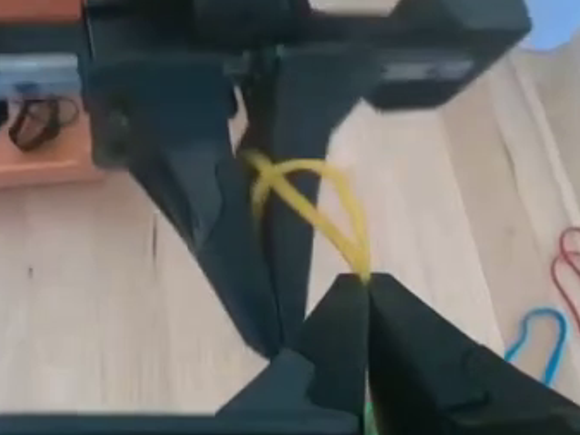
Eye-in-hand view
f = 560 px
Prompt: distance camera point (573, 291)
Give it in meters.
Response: 0.422

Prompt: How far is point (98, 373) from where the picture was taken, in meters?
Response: 0.376

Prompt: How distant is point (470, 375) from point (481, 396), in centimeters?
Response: 0.5

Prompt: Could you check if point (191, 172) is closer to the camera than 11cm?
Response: No.

